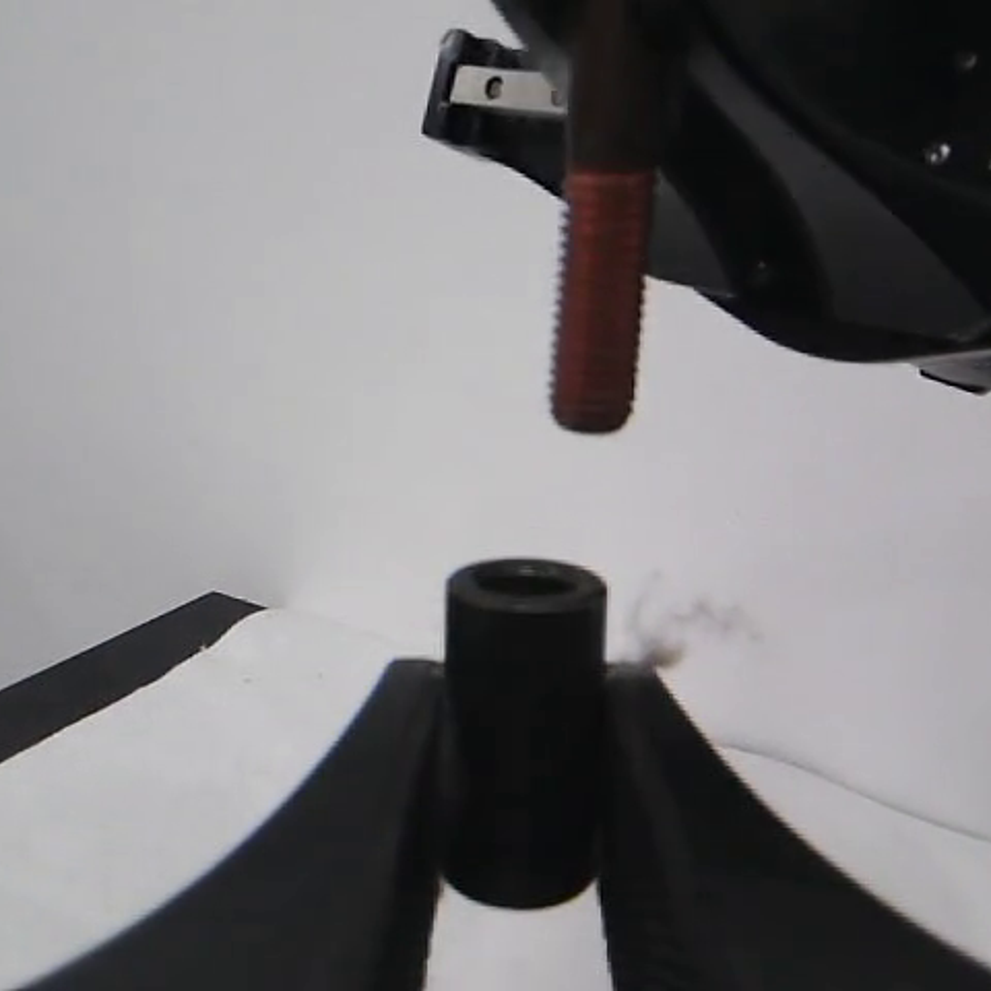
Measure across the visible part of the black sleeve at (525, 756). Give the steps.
Actual span ~ 3.5 cm
Edge pixels: (525, 560), (525, 909)
Span in the image = 909 - 560 = 349 px
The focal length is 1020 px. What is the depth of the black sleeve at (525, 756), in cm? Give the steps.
Distance = focal length * actual span / span in the image = 1020 * 3.5 / 349 = 10.2 cm
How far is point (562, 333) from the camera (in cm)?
11.0
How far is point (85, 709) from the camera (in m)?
0.692
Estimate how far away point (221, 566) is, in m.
0.845
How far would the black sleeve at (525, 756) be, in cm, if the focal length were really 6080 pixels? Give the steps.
Distance = focal length * actual span / span in the image = 6080 * 3.5 / 349 = 61.0 cm
